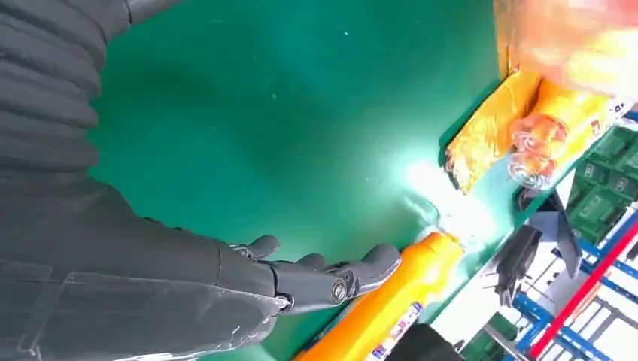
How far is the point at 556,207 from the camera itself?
2.397 ft

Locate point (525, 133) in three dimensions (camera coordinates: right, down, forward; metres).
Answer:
(0.265, -0.063, 0.414)

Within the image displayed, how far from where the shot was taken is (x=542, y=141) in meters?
0.408

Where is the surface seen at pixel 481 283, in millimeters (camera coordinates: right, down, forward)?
(375, 235, 749)

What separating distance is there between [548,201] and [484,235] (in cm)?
25.5

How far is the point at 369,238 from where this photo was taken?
381 millimetres

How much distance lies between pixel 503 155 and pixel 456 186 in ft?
0.313

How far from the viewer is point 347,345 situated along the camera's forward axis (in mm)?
366

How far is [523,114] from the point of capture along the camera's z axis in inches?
17.12

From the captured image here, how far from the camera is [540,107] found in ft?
1.337

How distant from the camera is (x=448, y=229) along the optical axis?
1.393 ft

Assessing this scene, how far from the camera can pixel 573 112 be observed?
392mm

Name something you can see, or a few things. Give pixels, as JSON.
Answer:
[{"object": "green mat", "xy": [263, 112]}, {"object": "lone bottle", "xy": [399, 301]}]

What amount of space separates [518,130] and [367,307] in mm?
299
